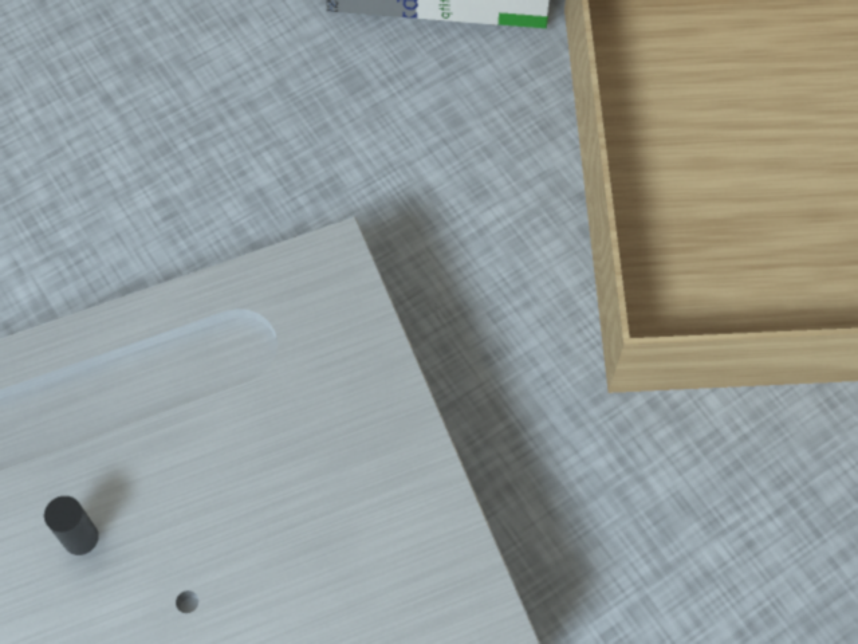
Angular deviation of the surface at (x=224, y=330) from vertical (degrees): 90°
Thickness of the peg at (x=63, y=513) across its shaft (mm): 10 millimetres
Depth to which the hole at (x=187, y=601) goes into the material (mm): 8 millimetres
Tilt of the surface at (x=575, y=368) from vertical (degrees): 90°
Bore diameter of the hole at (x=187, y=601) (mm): 6 millimetres
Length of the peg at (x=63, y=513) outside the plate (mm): 22 millimetres
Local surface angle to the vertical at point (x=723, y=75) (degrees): 90°
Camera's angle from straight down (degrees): 25°
